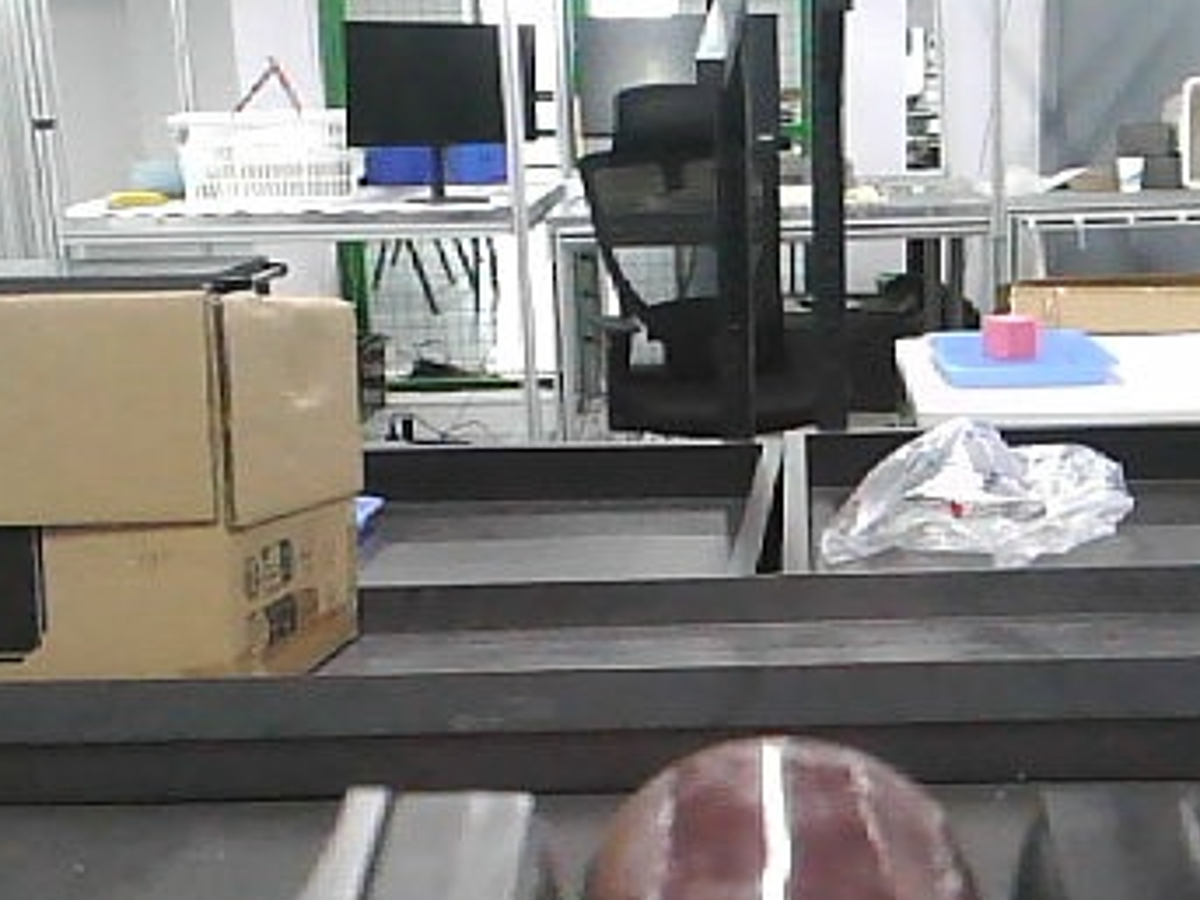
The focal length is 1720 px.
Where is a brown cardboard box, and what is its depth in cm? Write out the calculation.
Pixel: (40, 485)
Edges: (7, 300), (14, 678)
Size in the image = √((14 − 7)² + (678 − 300)²) = 378 px
Physical size ≈ 21.6 cm
Depth = focal length × physical size ÷ size in the image = 1720 × 21.6 ÷ 378 = 98.3 cm
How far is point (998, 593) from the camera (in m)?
1.222
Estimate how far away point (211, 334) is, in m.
0.965
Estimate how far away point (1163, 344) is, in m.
2.422
